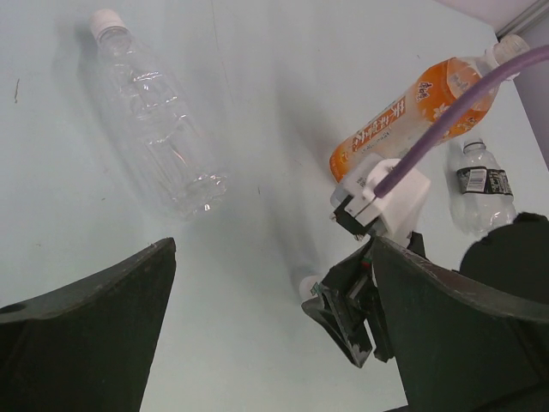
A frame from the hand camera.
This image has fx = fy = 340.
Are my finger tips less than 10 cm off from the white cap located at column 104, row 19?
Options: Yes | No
No
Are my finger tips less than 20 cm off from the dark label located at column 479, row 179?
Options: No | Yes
No
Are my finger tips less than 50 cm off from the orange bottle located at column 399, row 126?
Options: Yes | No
Yes
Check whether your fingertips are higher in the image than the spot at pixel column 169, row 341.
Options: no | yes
yes
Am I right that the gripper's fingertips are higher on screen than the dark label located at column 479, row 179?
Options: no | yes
no
